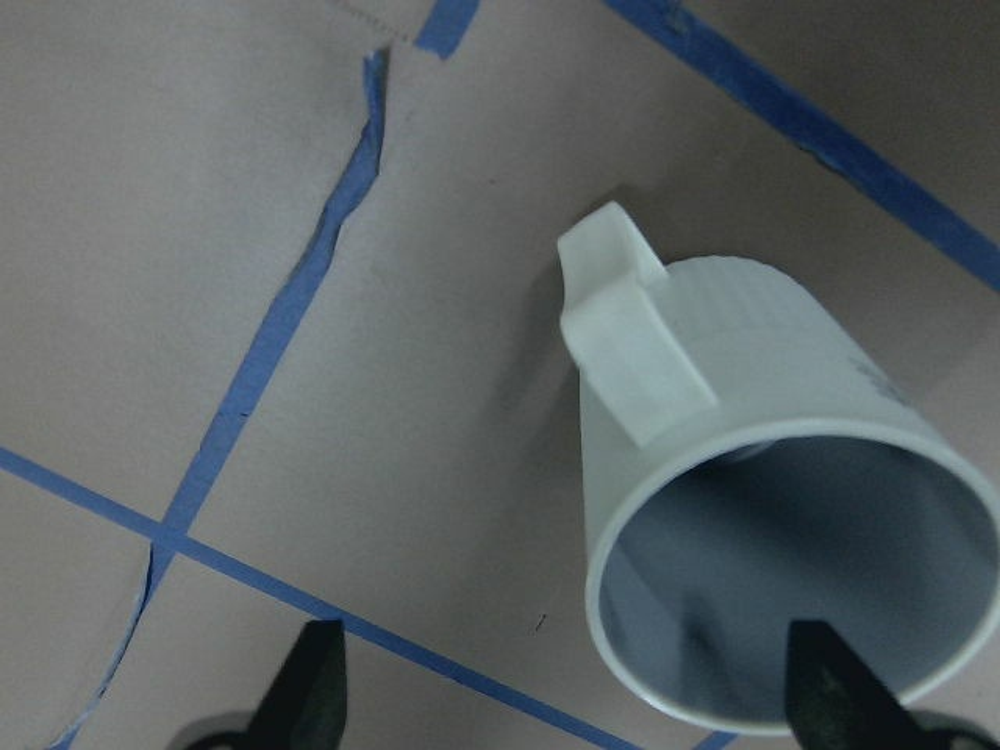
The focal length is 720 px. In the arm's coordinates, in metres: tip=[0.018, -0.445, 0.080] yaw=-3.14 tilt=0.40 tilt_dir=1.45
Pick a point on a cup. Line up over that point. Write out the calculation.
Cup: pixel (778, 511)
Where the gripper would land: (555, 419)
Offset right in the image ≈ 0.069 m
Offset up in the image ≈ -0.015 m
Image right, in the arm's axes = (cos(yaw), sin(yaw)) = (cos(-3.14), sin(-3.14)) = (-1.000, -0.002)
Image up, in the arm's axes = (-sin(yaw), cos(yaw)) = (0.002, -1.000)
Move = offset right × image right + offset up × image up = 0.069 × (-1.000, -0.002) + (-0.015) × (0.002, -1.000) = (-0.069, 0.015) m
Goal = tip + move = (0.018, -0.445) + (-0.069, 0.015) = (-0.051, -0.430) m
Distance to move = √((-0.069)² + 0.015²) = 0.071 m
Already lined up (within 0.02 m)? 0.071 ≥ 0.02, so no
